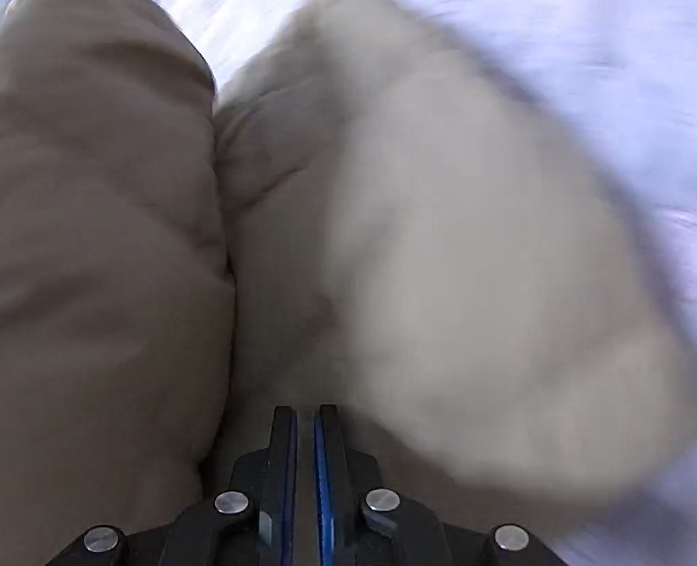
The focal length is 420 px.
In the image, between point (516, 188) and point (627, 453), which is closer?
point (627, 453)

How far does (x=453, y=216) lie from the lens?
0.118 meters

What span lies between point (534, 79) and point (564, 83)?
16mm

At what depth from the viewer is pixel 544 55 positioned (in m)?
0.165

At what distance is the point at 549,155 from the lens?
10.9 centimetres

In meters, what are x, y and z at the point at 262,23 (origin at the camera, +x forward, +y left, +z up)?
(0.291, 0.063, 0.213)

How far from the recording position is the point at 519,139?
0.114 metres

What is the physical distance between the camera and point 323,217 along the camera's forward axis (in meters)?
0.140

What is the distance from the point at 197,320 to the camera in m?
0.123

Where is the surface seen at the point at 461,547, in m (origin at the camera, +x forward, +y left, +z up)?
(0.066, -0.023, -0.049)

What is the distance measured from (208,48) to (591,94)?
0.325 meters

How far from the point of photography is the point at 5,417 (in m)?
0.067

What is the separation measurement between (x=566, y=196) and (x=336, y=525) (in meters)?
0.100

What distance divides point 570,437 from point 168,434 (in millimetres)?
110

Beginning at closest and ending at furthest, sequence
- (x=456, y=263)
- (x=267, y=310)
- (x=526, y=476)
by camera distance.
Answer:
1. (x=526, y=476)
2. (x=456, y=263)
3. (x=267, y=310)

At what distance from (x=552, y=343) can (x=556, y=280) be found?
1.6 cm

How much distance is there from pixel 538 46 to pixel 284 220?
15.1 cm

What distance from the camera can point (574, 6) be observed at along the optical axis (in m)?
0.153

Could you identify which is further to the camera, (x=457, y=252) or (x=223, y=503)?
(x=457, y=252)

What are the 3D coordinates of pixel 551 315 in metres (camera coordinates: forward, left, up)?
(0.100, -0.053, -0.007)

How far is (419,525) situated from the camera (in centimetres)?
6.6

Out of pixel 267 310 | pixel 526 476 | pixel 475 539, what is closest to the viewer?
pixel 475 539
